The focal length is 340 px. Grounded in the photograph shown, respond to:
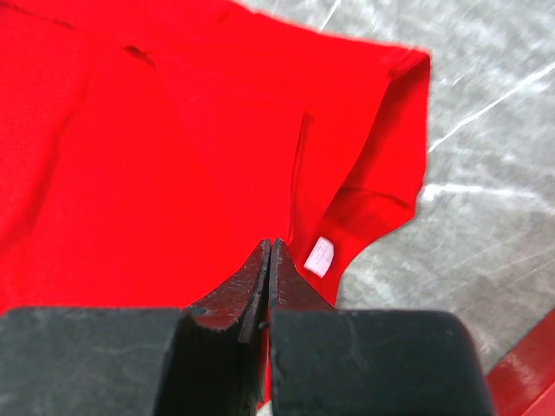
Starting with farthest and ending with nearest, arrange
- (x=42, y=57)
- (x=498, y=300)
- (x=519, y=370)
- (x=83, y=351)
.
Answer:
(x=42, y=57), (x=498, y=300), (x=519, y=370), (x=83, y=351)

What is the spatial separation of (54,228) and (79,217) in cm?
2.7

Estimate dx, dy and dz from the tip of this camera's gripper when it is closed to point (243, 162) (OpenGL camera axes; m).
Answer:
(-0.028, 0.054, -0.129)

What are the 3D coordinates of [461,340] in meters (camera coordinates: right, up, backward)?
(0.017, -0.013, -0.032)

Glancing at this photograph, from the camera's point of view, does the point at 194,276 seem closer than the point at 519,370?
No

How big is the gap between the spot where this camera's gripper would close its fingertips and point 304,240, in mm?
118

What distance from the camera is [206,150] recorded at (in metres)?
0.286

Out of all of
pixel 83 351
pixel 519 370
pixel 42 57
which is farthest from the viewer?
pixel 42 57

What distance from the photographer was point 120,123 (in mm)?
305

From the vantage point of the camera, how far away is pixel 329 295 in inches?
10.62

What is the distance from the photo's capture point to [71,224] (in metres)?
0.307

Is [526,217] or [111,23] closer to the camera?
[526,217]

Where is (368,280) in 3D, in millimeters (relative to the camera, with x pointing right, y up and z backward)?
(67, -59, -272)

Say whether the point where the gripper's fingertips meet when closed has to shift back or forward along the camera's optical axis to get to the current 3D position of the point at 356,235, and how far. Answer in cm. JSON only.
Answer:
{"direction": "forward", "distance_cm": 12.3}

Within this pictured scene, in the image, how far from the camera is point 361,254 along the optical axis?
0.274m

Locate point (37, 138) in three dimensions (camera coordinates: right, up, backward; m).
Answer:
(-0.230, 0.063, -0.314)

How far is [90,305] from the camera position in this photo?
0.301m

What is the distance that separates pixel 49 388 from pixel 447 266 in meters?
0.280

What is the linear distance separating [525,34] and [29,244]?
0.461 m

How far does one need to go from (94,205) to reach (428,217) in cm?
28.7

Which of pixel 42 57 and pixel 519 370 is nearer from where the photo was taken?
pixel 519 370

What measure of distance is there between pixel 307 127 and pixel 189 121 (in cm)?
10.1

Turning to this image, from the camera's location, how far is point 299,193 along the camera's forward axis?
27.1 centimetres

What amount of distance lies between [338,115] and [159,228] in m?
0.179

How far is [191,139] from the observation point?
0.961 ft

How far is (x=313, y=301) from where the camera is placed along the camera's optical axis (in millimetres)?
83

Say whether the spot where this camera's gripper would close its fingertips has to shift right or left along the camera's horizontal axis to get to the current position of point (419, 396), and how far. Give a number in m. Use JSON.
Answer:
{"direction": "right", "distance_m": 0.017}
